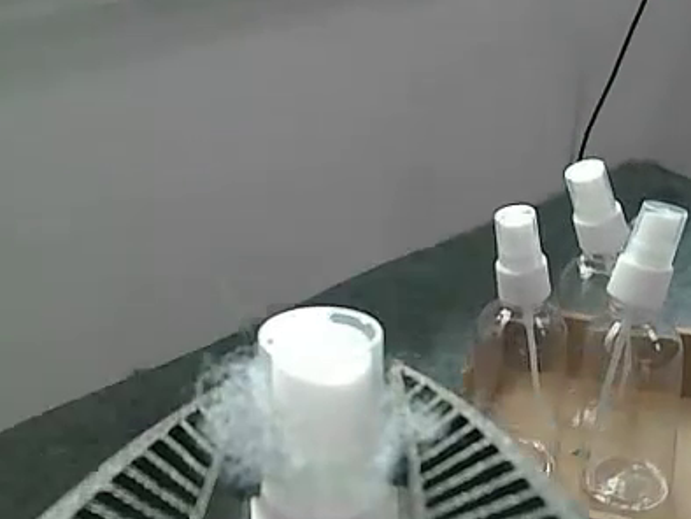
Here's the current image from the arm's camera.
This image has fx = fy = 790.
In this photo, of pixel 635,372 and pixel 292,384, the more distant one is pixel 635,372.
Comparing pixel 511,34 with pixel 658,18, the object at greater depth is pixel 658,18.
The distance from the camera to pixel 284,7 is 49.7 centimetres.
The depth of pixel 20,421 is 47.8 centimetres.
